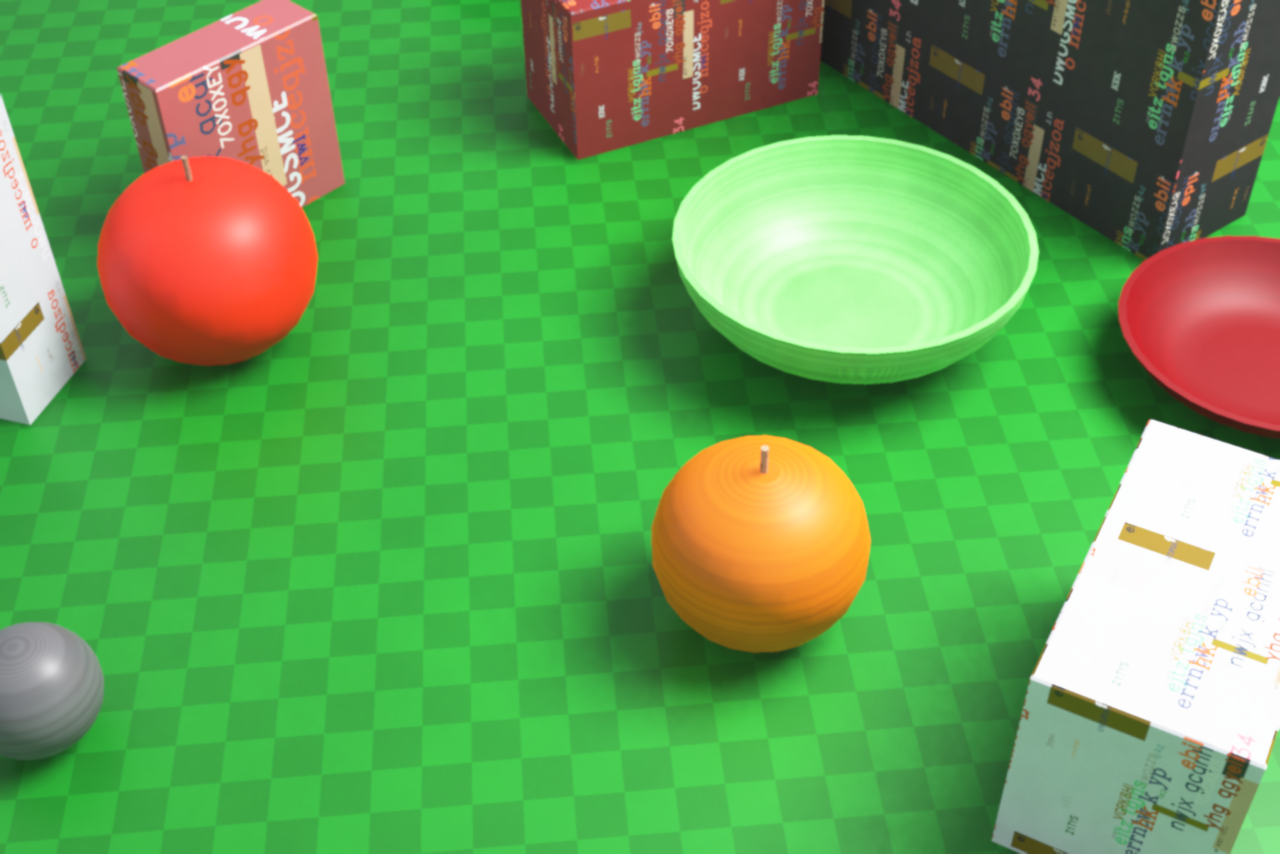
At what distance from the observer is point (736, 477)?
515 millimetres

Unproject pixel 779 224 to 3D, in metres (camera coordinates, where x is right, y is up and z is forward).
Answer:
(0.060, 0.087, 0.698)

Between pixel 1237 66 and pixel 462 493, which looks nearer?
pixel 462 493

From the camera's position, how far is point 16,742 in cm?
49.5

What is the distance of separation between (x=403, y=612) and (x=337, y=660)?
0.094 ft

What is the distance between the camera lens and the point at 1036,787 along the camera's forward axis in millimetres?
465

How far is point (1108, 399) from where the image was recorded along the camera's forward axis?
63.6 cm

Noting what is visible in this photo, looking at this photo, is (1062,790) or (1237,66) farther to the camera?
(1237,66)

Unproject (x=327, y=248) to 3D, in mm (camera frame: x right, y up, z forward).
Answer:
(-137, 78, 714)

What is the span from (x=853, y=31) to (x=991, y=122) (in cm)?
9.3

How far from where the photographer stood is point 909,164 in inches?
27.29

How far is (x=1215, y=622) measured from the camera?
1.478ft

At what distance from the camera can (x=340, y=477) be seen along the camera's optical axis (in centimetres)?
61.0

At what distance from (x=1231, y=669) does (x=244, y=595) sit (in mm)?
323

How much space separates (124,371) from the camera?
2.152ft

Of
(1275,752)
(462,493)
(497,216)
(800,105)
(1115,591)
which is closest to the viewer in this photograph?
(1115,591)

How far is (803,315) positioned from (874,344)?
33 millimetres
